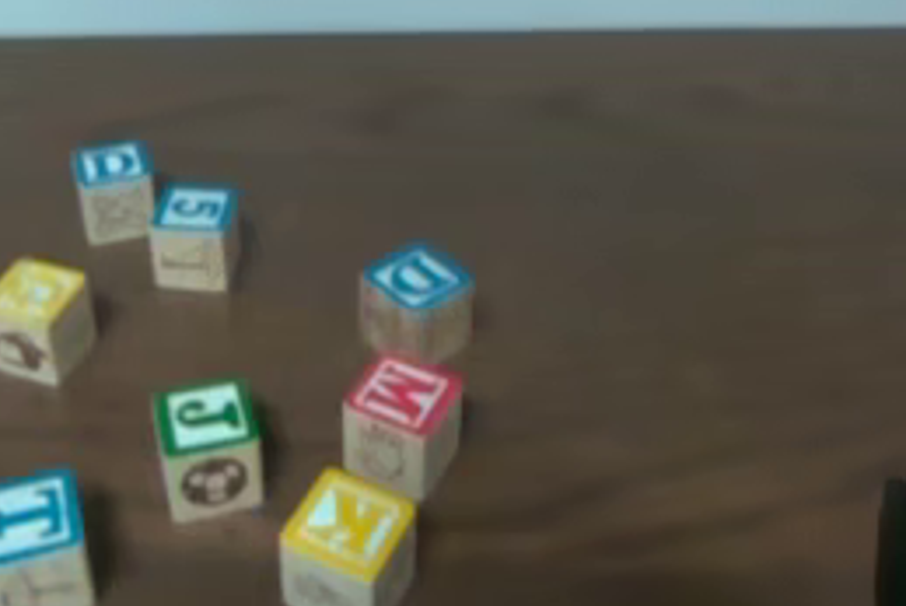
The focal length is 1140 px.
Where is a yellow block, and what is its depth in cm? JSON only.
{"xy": [351, 523], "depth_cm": 32.4}
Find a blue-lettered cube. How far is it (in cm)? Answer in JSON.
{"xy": [414, 281], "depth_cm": 41.2}
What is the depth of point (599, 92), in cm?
58.0
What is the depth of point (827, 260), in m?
0.46
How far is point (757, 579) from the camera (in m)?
0.34
